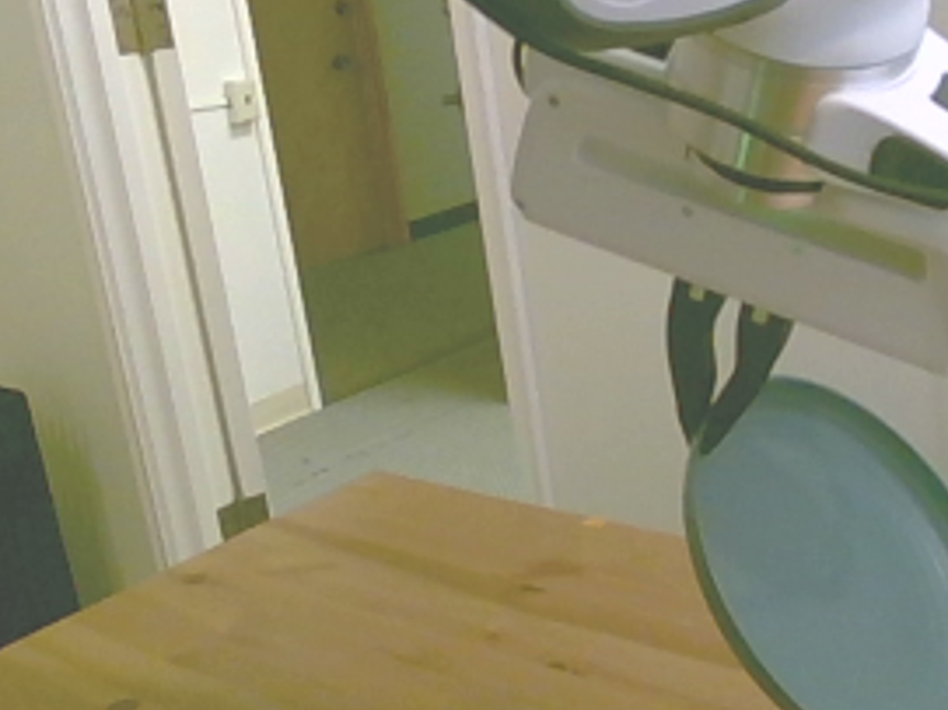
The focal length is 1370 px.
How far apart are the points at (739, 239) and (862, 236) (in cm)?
4.8
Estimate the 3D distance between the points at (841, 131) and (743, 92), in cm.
3.5
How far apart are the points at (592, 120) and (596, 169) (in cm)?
2.2
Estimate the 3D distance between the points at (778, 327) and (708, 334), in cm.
3.3
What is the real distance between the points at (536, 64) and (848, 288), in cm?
15.0
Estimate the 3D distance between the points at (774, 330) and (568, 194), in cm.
10.1
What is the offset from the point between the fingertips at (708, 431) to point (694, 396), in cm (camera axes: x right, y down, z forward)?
-0.8, -1.7, -2.4
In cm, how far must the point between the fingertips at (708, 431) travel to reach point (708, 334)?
6.7
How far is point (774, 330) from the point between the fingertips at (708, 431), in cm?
8.4
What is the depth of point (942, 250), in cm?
49.1
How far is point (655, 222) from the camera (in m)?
0.542
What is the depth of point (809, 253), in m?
0.518
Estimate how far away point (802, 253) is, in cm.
52.0
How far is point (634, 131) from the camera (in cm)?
52.1
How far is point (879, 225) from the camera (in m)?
0.501
